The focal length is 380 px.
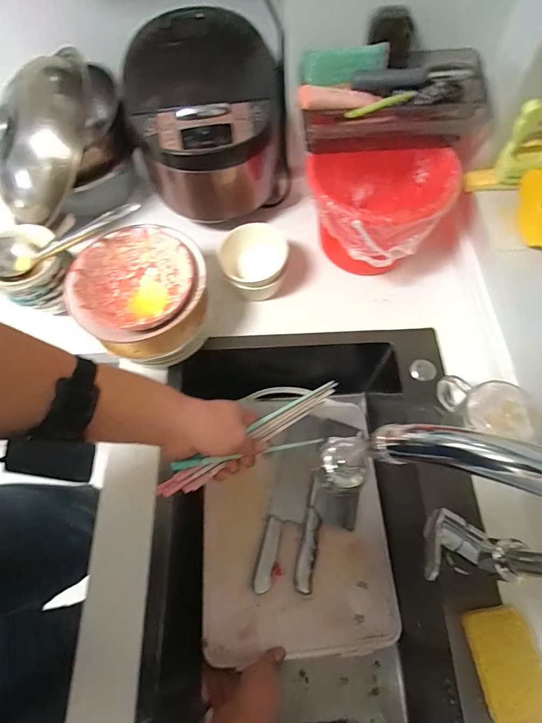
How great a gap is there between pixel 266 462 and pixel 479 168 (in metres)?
0.627

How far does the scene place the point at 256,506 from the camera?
665 mm

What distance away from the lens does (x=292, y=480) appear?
0.683 m

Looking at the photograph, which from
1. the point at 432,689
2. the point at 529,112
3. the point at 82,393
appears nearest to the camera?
the point at 82,393

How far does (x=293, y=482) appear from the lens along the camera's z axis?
2.235 ft

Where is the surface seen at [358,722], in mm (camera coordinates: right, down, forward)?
(139, 578, 606)

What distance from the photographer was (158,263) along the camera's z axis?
59.7cm

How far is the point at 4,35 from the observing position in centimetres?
81.6

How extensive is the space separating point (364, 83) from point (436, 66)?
3.86 inches

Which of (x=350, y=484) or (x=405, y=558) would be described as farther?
(x=405, y=558)

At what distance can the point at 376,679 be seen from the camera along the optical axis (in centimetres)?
61.5

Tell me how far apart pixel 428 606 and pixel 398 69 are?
2.490 feet

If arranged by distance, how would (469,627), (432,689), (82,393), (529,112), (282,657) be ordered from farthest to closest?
1. (432,689)
2. (282,657)
3. (529,112)
4. (469,627)
5. (82,393)

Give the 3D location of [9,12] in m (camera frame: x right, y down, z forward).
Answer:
(-0.528, -0.707, 0.766)

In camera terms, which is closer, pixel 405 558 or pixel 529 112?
pixel 529 112

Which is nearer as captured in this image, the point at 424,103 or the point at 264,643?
the point at 424,103

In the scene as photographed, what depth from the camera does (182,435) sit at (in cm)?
40.0

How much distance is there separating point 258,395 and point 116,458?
29.3 cm

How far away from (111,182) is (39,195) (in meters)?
0.135

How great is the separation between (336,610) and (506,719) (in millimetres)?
251

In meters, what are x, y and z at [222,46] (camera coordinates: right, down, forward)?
(-0.085, -0.546, 0.656)

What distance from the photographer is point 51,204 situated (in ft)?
2.232

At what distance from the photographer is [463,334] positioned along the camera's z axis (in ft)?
2.082
